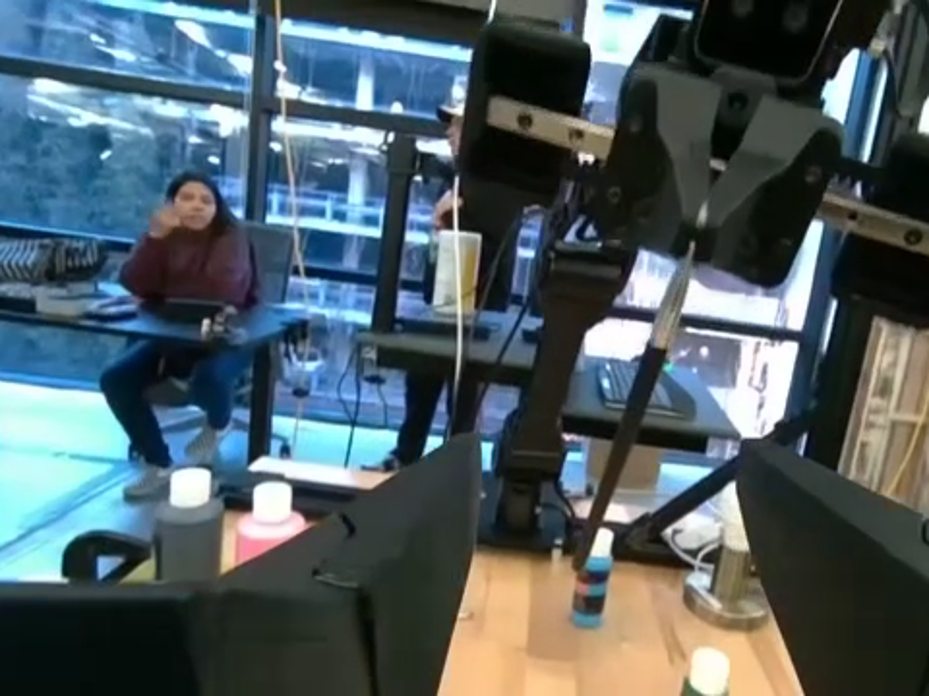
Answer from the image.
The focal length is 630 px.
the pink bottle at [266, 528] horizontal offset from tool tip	left: 23 cm
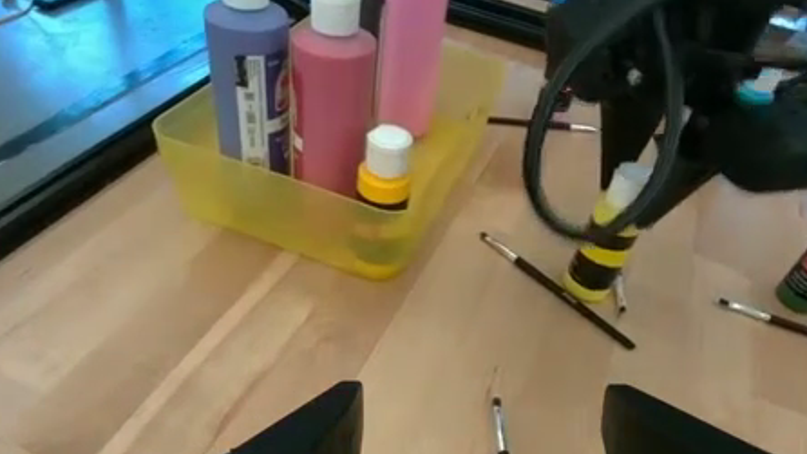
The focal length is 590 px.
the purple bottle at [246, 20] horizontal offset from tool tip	left: 12 cm
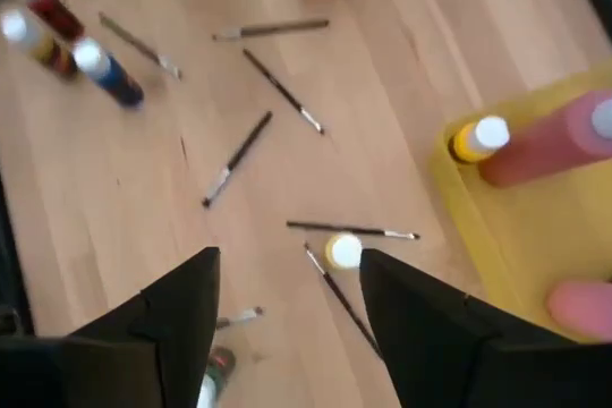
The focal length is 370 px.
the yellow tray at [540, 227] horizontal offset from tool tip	right: 28 cm
